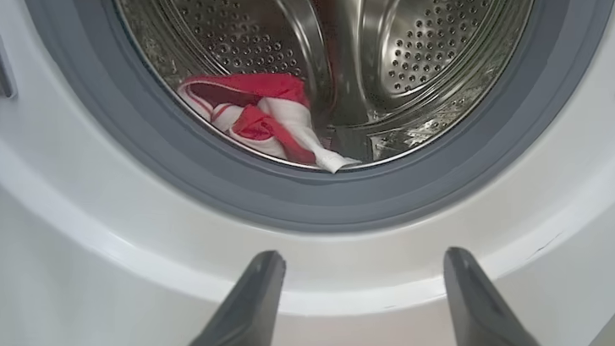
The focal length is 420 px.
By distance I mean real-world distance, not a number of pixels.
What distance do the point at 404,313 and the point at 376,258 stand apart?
0.062 metres

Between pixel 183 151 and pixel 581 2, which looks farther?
pixel 183 151

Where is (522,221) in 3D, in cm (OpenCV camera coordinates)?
(17.3, 3.9, 31.5)

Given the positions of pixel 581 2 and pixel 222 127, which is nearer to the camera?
pixel 581 2

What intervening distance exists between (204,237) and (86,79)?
5.60 inches

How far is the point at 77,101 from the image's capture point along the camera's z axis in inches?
11.33

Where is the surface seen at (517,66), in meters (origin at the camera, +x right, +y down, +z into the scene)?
(0.146, -0.075, 0.276)

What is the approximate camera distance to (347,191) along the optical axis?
1.130 feet

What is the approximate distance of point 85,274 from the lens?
35.7cm

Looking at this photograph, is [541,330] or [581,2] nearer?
[581,2]

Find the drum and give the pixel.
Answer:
(447, 9)

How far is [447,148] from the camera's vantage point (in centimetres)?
32.9

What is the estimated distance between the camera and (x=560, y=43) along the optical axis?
9.38 inches

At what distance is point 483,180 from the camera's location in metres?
0.301

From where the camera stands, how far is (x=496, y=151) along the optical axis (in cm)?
28.5

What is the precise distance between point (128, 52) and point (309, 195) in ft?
0.543

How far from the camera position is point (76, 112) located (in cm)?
29.0

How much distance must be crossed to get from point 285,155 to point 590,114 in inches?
9.88
